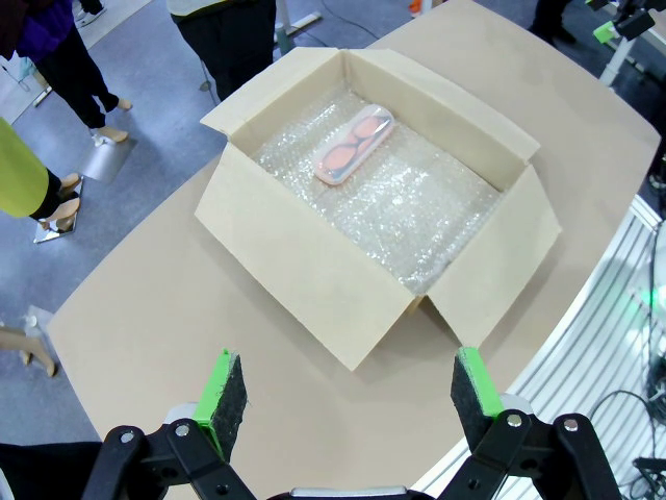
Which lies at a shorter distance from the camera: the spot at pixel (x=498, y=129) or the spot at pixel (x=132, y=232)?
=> the spot at pixel (x=498, y=129)
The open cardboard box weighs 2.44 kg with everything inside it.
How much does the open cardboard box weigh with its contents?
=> The open cardboard box weighs 2.44 kg with its contents.
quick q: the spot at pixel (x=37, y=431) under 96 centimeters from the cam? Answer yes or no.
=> no
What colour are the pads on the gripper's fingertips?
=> Bright green and black
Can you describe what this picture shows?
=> A two-fingered gripper faces an open cardboard box lined with bubble wrap, with a translucent pinkish case inside, on a table with mannequins or people standing in the background.
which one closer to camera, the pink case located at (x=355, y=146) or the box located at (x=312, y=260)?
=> the box
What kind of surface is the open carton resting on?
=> A tan tabletop
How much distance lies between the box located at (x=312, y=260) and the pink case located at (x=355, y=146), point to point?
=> 21.9 centimeters
